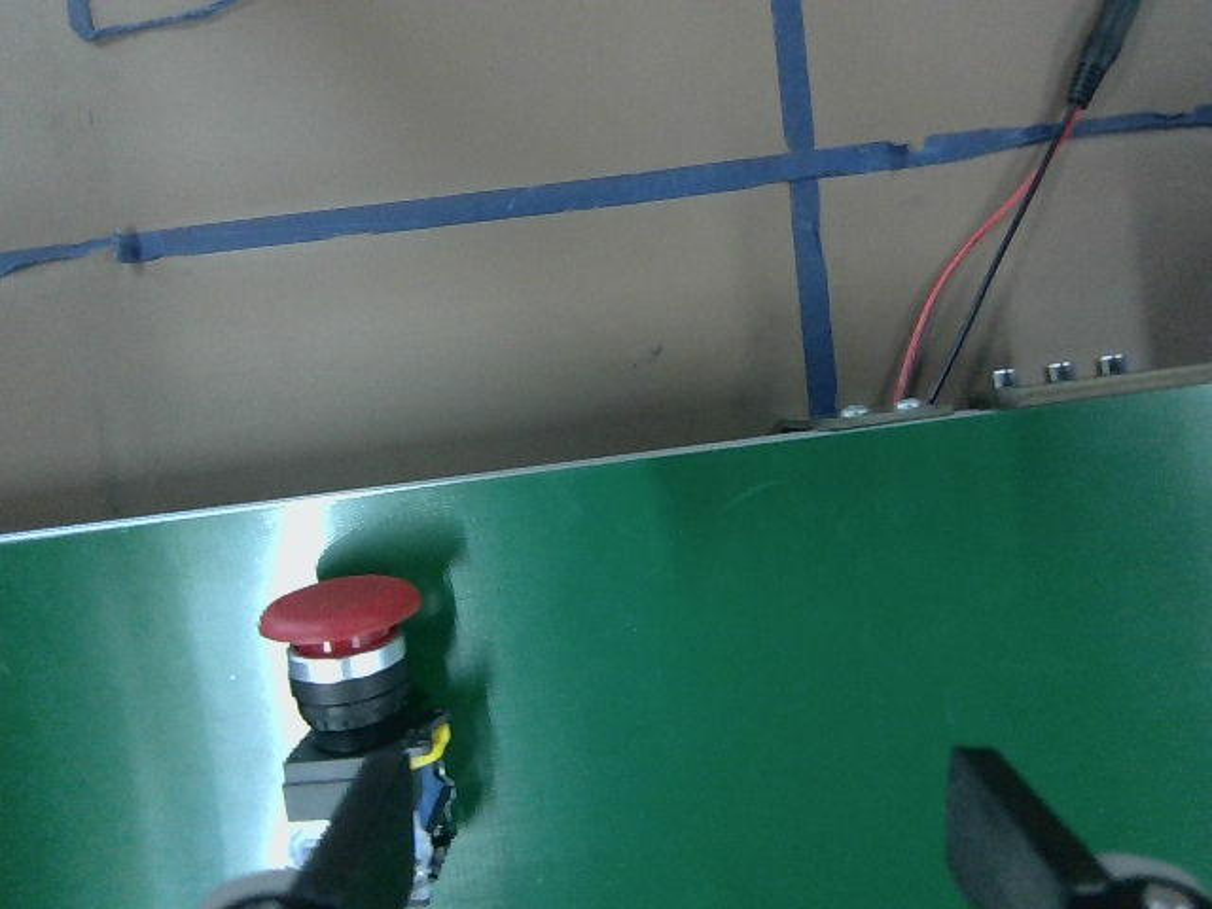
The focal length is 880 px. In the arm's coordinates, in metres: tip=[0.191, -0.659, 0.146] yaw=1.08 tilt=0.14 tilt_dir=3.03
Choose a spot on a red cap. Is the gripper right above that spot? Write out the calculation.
Red cap: pixel (343, 616)
Going straight down, the gripper lands at: (669, 670)
Gap right in the picture: about -0.082 m
Gap up in the picture: about 0.020 m
Picture right, in the arm's axes = (cos(yaw), sin(yaw)) = (cos(1.08), sin(1.08)) = (0.471, 0.882)
Picture up, in the arm's axes = (-sin(yaw), cos(yaw)) = (-0.882, 0.471)
Move = gap right * picture right + gap up * picture up = -0.082 * (0.471, 0.882) + 0.020 * (-0.882, 0.471) = (-0.056, -0.063) m
Target = tip + move = (0.191, -0.659) + (-0.056, -0.063) = (0.135, -0.722) m
Distance to move = sqrt((-0.056)^2 + (-0.063)^2) = 0.084 m
Lined up (within 0.02 m)? 0.084 >= 0.02, so no
